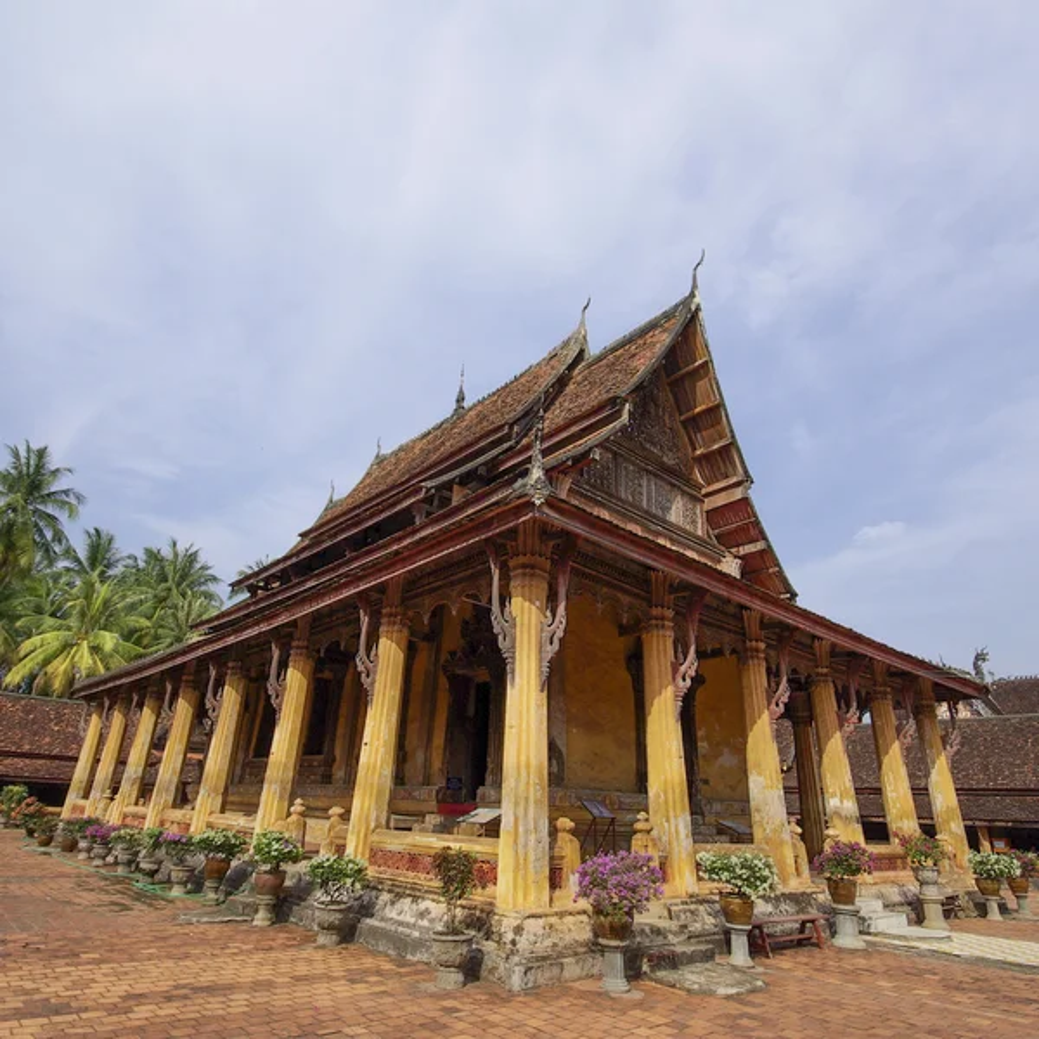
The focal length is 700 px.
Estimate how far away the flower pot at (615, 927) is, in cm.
632.8
